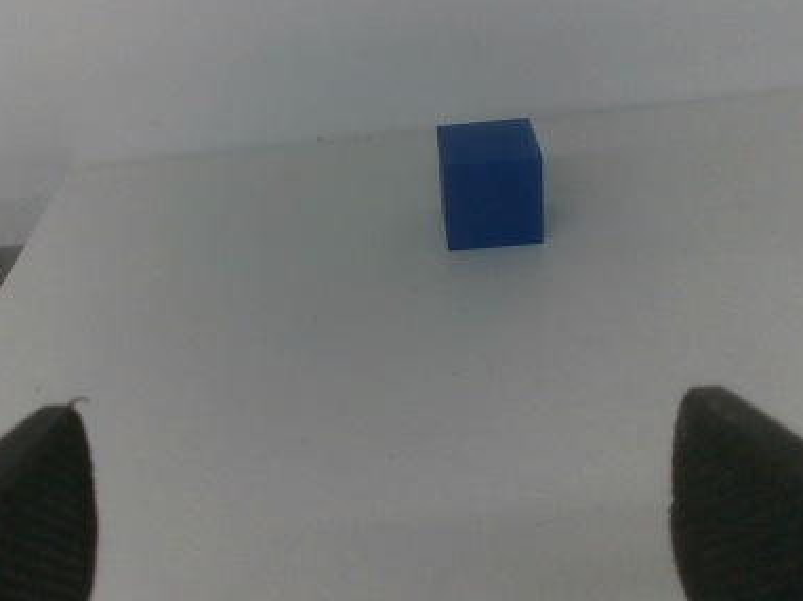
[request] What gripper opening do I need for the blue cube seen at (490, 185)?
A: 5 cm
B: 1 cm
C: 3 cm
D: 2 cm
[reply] A
